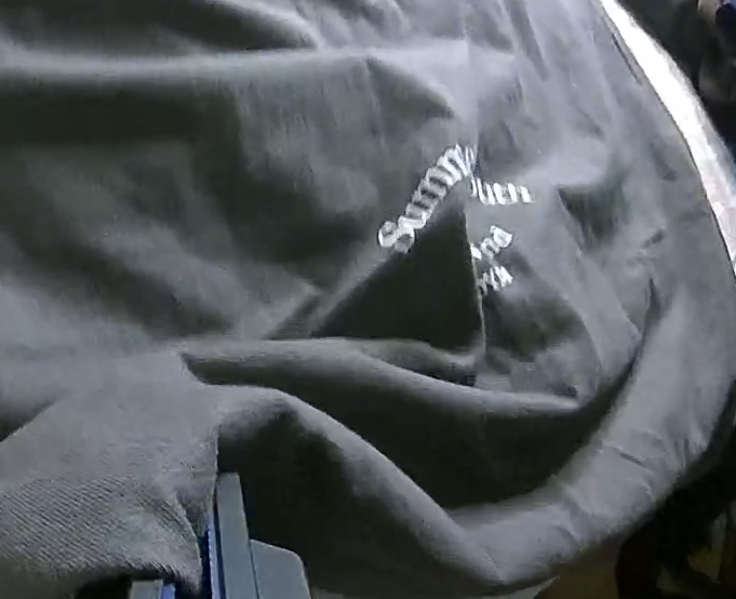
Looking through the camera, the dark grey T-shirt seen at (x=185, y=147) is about 19.5 cm away.
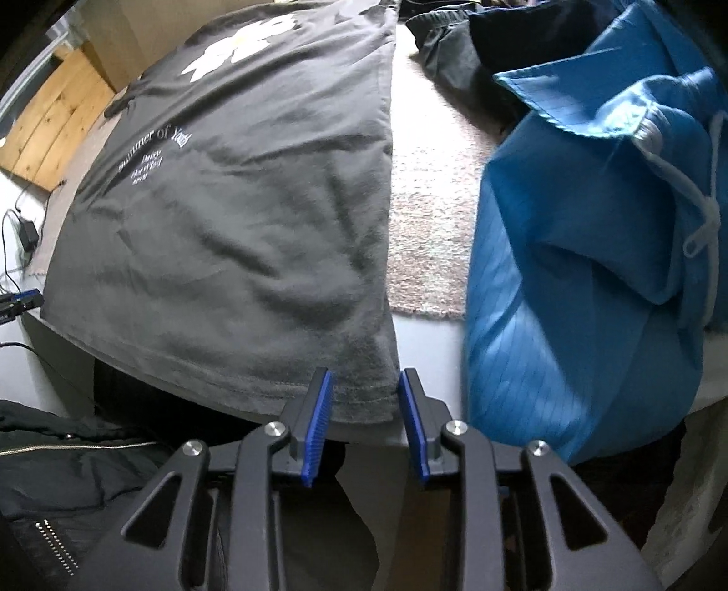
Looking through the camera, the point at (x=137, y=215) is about 19.6 cm away.
